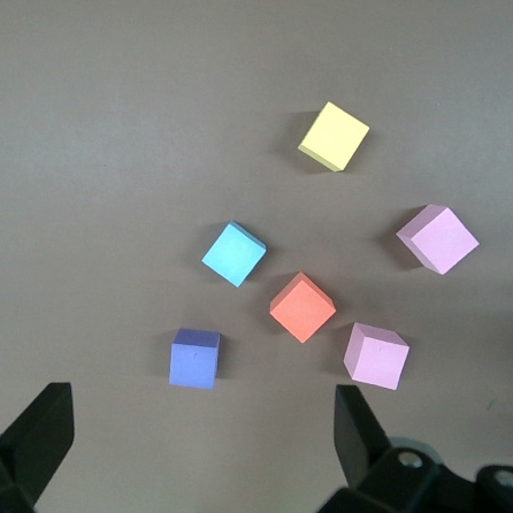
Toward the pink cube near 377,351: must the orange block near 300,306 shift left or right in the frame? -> right
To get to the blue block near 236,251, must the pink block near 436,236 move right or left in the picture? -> left
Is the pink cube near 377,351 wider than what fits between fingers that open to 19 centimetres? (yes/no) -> no
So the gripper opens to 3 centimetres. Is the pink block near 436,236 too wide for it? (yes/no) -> yes
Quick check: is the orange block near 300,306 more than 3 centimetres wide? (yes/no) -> yes
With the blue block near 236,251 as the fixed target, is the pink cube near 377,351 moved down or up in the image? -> up
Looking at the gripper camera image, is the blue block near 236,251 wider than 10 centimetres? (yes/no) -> no
